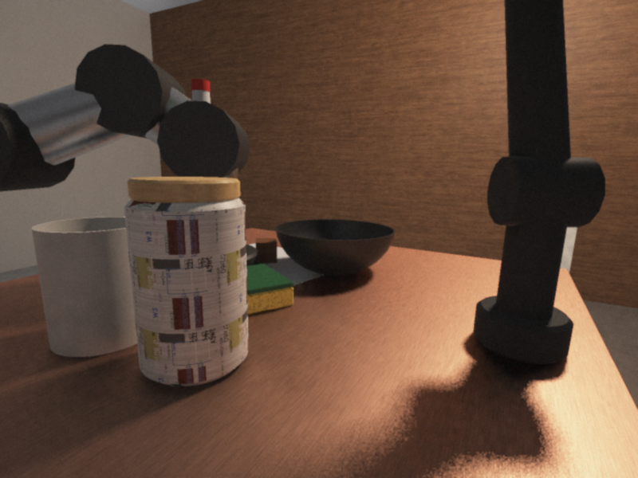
Q: The bowl at column 335, row 251 and the spot at pixel column 529, row 20: distance in centimetres?
A: around 31.3 cm
Q: Guess how far the mug at column 85, row 285 is from the lens. In centimetres, please.
A: around 28.4 cm
Q: Find the real distance, not the image one, between the mug at column 85, row 285 and the jar at column 187, row 276. In centimetres, please.
A: around 11.2 cm
Q: Depth to the jar at column 187, row 276, please. In centimetres, please.
A: around 23.8 cm
Q: Please report the distance between the lens and the spot at pixel column 223, row 237. In centimetres, please.
A: around 24.7 cm
Q: What distance is the bowl at column 335, row 251 from the camera at in centimetres?
A: around 47.1 cm
